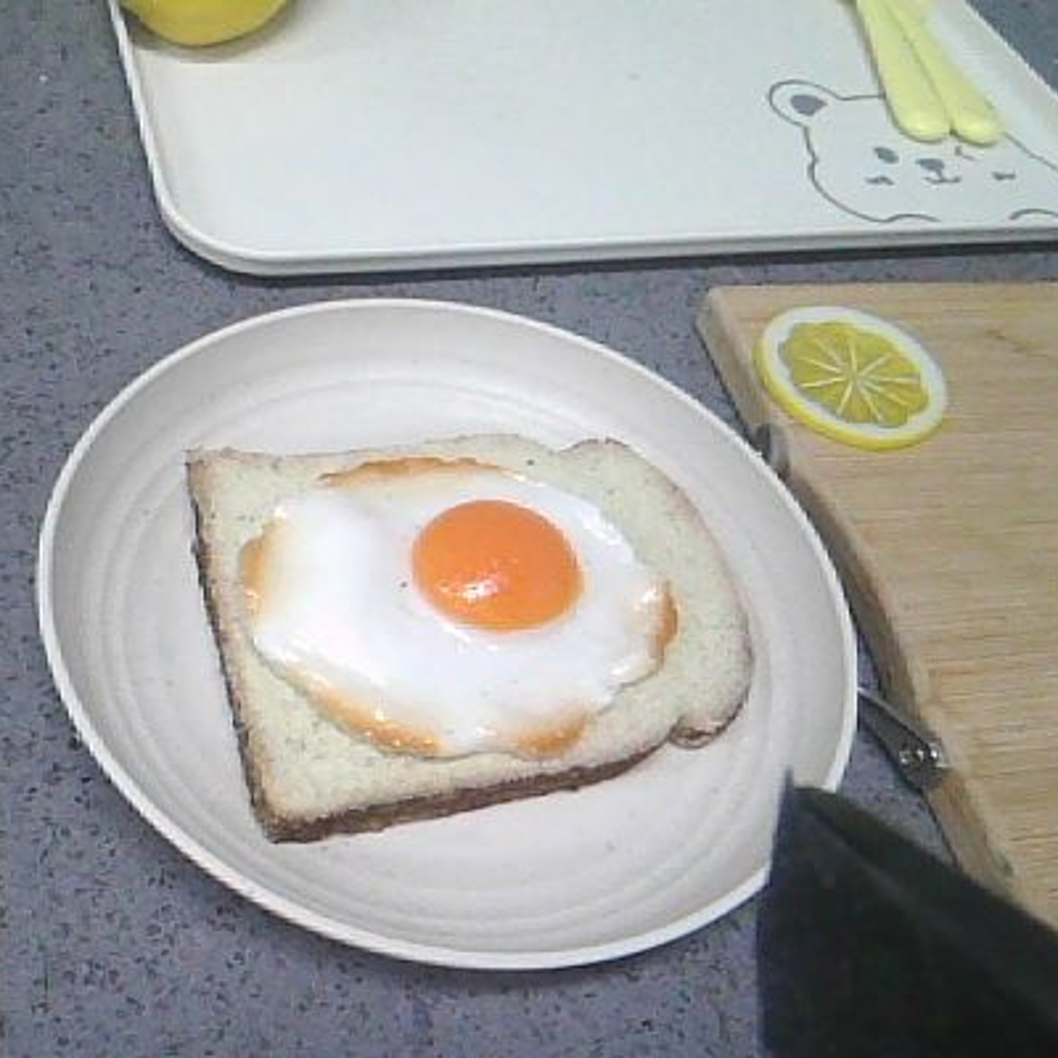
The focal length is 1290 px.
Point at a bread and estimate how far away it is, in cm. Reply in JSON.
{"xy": [321, 781], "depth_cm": 28.3}
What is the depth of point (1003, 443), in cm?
40.6
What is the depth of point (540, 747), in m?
0.294
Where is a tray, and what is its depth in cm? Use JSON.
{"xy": [366, 133], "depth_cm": 47.5}
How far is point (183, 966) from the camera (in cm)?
27.1
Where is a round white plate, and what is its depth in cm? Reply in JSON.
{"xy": [620, 866], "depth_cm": 29.5}
